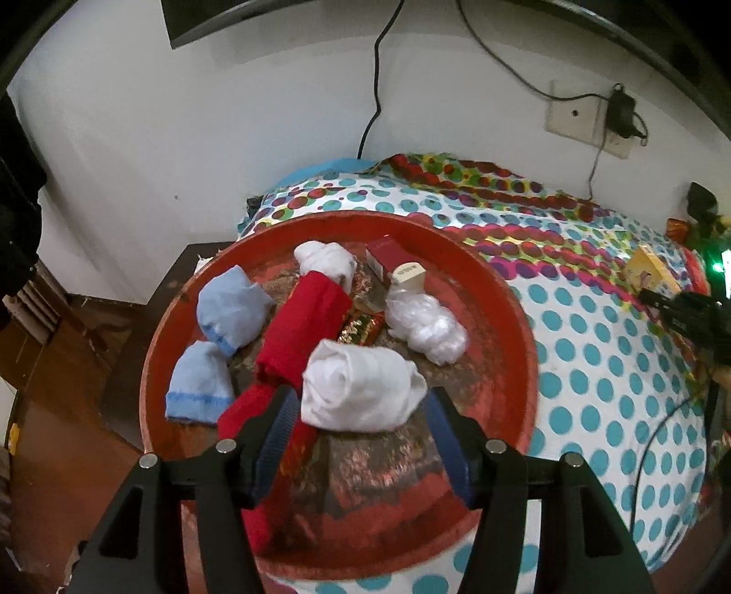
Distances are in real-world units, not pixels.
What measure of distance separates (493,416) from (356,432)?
0.337ft

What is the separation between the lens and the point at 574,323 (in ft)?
0.725

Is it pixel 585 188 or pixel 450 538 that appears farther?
pixel 585 188

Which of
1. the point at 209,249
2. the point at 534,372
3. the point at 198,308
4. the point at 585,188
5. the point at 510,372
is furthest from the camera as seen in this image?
the point at 209,249

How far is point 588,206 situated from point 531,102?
200mm

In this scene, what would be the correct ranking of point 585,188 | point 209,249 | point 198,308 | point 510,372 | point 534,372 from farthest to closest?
point 209,249 → point 585,188 → point 198,308 → point 510,372 → point 534,372

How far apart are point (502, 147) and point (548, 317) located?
0.276 meters

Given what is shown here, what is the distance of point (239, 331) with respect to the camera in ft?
0.730

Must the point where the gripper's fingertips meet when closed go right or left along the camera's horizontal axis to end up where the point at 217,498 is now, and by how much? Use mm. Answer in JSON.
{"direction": "left", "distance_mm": 35}

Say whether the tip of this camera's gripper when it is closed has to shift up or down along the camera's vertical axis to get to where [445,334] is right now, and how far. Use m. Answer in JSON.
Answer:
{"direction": "up", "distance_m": 0.020}

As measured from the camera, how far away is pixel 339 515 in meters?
0.153

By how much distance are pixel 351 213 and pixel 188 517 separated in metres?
0.311

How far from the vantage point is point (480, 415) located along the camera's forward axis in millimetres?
185

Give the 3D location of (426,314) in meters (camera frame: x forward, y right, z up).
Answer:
(0.203, 0.049, 0.000)

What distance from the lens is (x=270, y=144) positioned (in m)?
0.396

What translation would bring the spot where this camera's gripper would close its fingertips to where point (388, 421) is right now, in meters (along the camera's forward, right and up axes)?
(0.031, 0.017, -0.030)

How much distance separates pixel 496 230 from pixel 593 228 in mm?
190

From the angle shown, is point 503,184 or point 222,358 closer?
point 222,358

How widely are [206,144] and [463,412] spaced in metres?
0.579

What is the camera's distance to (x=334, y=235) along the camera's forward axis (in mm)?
301

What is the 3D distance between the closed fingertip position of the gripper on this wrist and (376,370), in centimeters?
2.6

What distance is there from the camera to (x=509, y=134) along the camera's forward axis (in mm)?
307

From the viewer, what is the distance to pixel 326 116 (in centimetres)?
34.7

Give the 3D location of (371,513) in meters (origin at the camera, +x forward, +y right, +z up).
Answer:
(0.152, 0.007, -0.132)

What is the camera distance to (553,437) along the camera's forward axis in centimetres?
16.4

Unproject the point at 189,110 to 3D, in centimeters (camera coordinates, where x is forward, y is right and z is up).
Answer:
(33.8, -31.4, 37.5)

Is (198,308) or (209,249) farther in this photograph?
(209,249)
